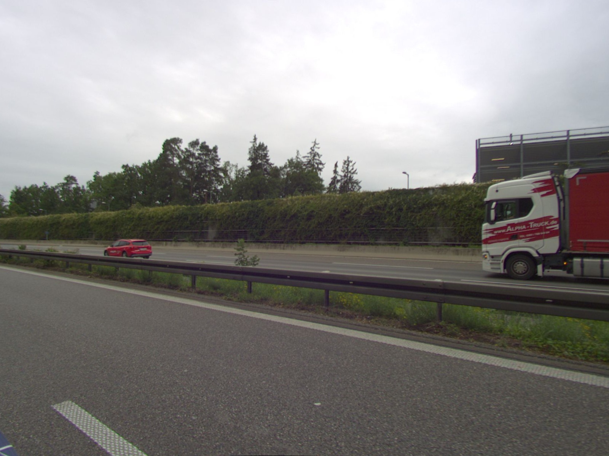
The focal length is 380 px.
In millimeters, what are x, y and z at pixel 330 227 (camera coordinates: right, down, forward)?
(2151, -11, 31761)

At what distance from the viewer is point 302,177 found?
75612 mm

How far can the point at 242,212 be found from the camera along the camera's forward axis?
124ft

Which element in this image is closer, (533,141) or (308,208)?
(308,208)

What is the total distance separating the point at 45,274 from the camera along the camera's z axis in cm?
1416

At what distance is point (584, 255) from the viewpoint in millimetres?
14567

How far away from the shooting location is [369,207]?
96.4ft

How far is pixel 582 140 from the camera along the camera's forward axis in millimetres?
46354

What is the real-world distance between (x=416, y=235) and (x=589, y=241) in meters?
13.7

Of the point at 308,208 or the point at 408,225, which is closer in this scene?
the point at 408,225

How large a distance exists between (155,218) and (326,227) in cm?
2521

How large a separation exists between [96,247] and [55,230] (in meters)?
17.3

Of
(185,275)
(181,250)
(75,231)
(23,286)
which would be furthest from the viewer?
(75,231)

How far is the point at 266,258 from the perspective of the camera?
30732mm

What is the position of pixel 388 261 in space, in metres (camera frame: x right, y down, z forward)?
(5.62, 2.18, 26.33)

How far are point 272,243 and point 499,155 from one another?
112 ft

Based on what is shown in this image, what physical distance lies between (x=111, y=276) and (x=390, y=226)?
816 inches

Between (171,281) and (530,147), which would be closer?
(171,281)

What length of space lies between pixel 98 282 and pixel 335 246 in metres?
22.0

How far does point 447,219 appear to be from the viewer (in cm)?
2610

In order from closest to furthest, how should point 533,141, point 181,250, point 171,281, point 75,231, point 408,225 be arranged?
point 171,281
point 408,225
point 181,250
point 533,141
point 75,231

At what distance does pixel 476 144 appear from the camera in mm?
51001

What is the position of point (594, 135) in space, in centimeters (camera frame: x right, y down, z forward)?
(3290, -1026, 4604)
